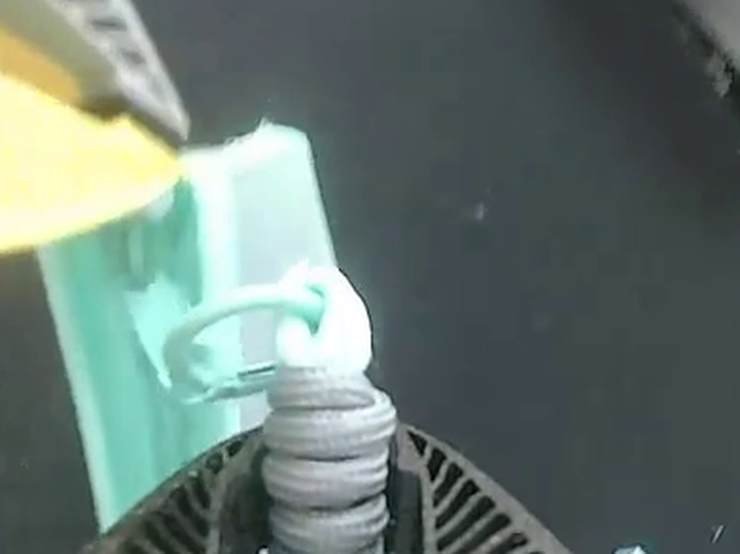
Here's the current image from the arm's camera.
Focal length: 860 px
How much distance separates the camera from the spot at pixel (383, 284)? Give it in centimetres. Estimated at 37cm.
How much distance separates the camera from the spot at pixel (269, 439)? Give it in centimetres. Estimated at 11cm.
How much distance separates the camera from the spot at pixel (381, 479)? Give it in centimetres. Estimated at 11cm.
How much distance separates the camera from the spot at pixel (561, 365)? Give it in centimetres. Estimated at 38cm.
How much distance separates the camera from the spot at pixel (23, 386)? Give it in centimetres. Estimated at 30cm.
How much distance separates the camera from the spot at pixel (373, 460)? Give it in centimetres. Estimated at 11cm.
